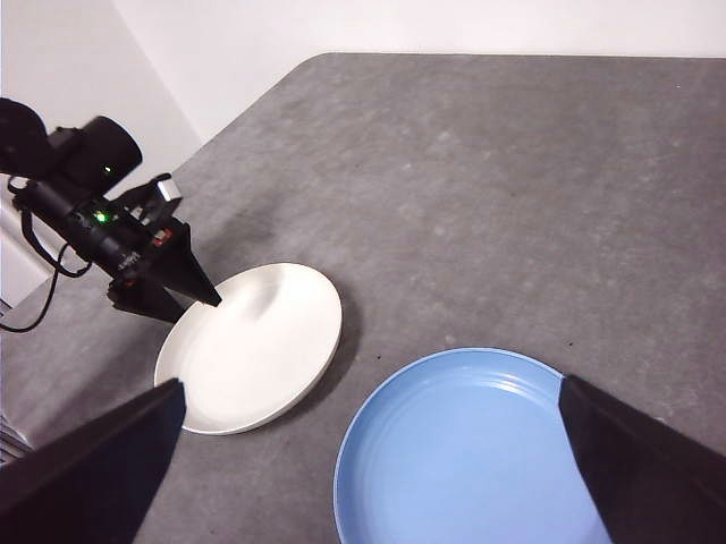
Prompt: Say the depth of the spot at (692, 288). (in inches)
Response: About 16.5 in.

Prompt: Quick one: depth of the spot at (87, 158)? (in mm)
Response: About 447 mm.

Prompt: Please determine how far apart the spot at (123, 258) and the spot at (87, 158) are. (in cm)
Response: About 9.2 cm.

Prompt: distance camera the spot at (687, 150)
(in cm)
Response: About 51.8 cm.

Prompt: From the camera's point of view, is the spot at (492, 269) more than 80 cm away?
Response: No.

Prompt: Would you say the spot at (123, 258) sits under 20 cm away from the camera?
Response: No.

